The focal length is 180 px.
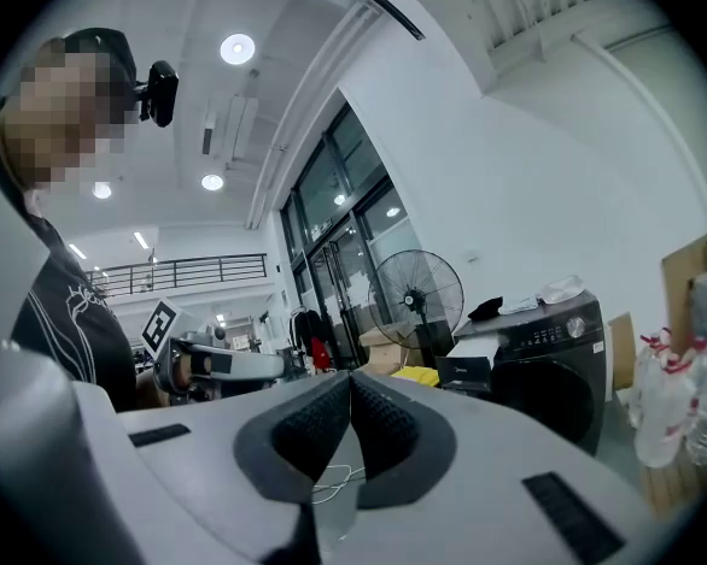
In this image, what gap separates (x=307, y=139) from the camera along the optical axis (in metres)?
3.194

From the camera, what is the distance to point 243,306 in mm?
5131

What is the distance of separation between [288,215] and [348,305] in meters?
3.395

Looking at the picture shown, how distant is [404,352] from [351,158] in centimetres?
310.4

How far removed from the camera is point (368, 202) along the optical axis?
256.8cm

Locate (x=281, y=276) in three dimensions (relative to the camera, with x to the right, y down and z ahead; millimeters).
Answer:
(-1889, -164, 4610)

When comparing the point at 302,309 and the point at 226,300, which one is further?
the point at 226,300

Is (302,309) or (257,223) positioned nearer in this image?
(302,309)

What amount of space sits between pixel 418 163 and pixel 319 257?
2.611 metres

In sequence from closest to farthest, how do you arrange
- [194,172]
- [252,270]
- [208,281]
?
[194,172]
[208,281]
[252,270]

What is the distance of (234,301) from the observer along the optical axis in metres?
4.857

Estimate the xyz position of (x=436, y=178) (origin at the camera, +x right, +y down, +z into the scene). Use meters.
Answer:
(0.729, -0.917, 1.414)

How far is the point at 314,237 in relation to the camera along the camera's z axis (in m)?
3.527

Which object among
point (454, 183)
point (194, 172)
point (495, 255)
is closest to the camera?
point (495, 255)

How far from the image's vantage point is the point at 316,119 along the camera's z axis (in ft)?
9.289

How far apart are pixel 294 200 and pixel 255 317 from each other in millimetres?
3722

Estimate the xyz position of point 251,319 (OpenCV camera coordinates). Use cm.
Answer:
(-322.4, 117.7, 525.4)

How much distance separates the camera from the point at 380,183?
2.245m

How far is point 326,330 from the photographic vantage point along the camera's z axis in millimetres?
3502

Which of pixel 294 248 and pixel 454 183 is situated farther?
pixel 294 248

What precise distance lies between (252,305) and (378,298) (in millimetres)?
4530

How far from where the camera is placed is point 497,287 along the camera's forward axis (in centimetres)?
115.7

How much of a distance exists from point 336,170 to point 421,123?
190.7 centimetres
